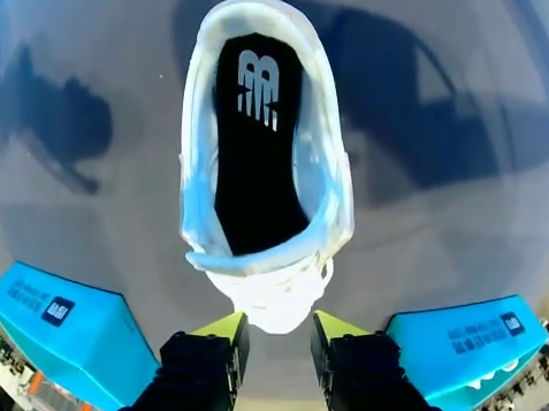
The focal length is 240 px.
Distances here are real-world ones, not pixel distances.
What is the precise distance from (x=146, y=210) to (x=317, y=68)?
222 millimetres

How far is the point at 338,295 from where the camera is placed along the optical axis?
282 millimetres

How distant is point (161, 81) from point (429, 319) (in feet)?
1.488

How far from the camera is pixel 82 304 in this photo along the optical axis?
0.858ft

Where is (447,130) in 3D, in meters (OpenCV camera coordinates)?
(0.176, -0.080, 0.196)

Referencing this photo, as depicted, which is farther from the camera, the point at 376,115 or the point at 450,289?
the point at 450,289

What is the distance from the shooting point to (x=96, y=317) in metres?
0.250

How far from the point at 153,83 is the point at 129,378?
0.418 m

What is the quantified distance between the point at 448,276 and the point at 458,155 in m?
0.176

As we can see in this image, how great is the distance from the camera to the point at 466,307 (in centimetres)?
29.2

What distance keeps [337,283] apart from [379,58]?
249 millimetres

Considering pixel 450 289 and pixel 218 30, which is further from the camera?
pixel 450 289

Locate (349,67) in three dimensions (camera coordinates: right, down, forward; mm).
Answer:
(64, -121, 181)

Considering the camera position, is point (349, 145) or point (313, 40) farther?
point (349, 145)

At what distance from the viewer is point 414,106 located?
19.0cm

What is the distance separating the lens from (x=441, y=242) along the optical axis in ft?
0.815

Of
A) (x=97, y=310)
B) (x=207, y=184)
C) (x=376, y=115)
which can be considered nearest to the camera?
(x=207, y=184)

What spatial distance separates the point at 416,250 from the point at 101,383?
17.68 inches

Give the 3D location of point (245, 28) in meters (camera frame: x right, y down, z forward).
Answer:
(-0.013, -0.076, 0.083)

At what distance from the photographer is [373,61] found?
0.579 feet

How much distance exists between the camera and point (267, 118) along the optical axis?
0.166 meters

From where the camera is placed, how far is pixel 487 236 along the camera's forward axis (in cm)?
24.4

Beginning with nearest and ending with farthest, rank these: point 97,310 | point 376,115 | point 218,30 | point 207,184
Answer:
point 218,30
point 207,184
point 376,115
point 97,310
